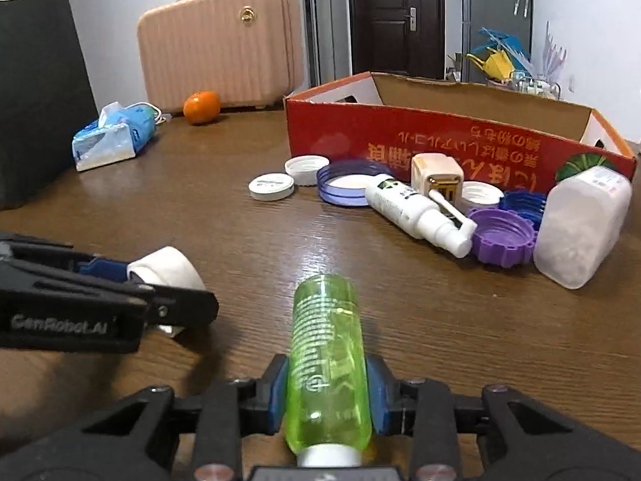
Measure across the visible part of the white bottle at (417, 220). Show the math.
True size ~ 2.8 cm
Endpoints: (410, 235), (429, 199)
Size in pixels = sqrt((429 - 410)**2 + (235 - 199)**2) = 41 px
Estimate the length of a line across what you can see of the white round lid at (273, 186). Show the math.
True size ~ 4.0 cm
Endpoints: (249, 189), (294, 185)
Size in pixels = sqrt((294 - 249)**2 + (189 - 185)**2) = 45 px
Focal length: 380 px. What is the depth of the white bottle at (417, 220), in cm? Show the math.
Depth = focal length * true size / size in pixels = 380 * 2.8 / 41 = 26.0 cm
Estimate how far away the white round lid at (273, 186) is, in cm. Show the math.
Depth = focal length * true size / size in pixels = 380 * 4.0 / 45 = 33.8 cm
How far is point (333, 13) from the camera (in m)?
3.598
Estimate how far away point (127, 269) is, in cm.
19.1
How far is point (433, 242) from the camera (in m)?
0.237
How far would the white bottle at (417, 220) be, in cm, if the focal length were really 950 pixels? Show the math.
Depth = focal length * true size / size in pixels = 950 * 2.8 / 41 = 64.9 cm
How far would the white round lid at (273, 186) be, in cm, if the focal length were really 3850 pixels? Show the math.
Depth = focal length * true size / size in pixels = 3850 * 4.0 / 45 = 342.2 cm
